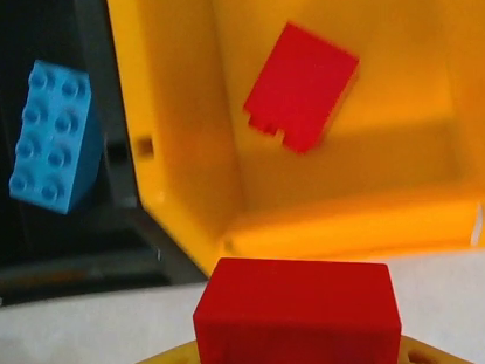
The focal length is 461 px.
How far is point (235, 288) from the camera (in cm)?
7.5
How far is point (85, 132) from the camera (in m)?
0.209
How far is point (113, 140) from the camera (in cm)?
14.3
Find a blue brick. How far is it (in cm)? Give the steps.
Position in the image: (51, 138)
Endpoints: (47, 208), (74, 69)
Size in pixels = √((74 − 47)² + (208 − 69)²) = 142 px
True size ≈ 6.5 cm
Depth = focal length × true size / size in pixels = 461 × 6.5 / 142 = 21.1 cm
